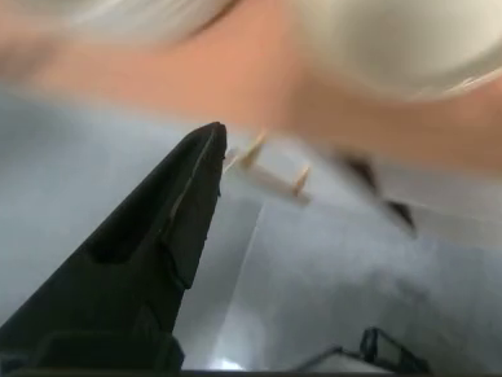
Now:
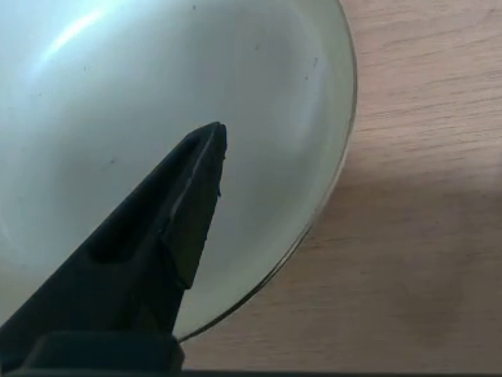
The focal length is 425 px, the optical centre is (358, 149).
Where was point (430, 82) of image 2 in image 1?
out of view
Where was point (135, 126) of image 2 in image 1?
out of view
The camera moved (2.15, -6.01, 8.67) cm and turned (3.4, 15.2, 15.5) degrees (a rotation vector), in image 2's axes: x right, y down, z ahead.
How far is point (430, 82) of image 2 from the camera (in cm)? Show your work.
In image 1: out of view, so can't triangulate
Depth by eye ≈ 15.2 cm
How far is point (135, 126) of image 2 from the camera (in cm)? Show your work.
In image 1: out of view, so can't triangulate
Depth by eye ≈ 15.2 cm
